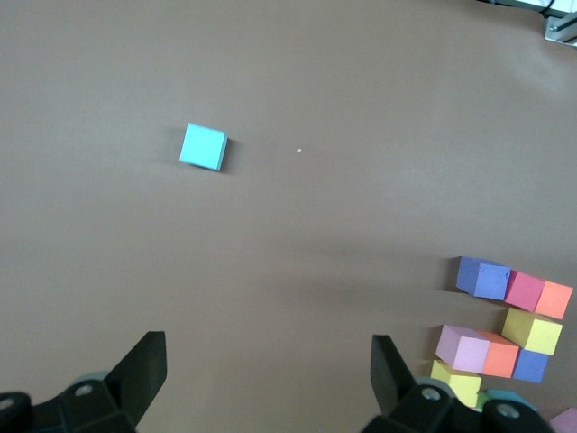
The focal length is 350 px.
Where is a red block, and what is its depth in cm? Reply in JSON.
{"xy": [499, 361], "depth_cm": 64.1}
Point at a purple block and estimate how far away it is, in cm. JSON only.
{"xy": [463, 347], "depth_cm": 63.1}
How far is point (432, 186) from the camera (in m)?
0.655
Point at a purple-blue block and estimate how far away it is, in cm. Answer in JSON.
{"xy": [483, 279], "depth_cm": 61.8}
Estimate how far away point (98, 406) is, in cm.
9.7
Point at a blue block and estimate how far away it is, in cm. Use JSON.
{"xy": [205, 143], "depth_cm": 54.5}
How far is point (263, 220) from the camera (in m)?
0.628
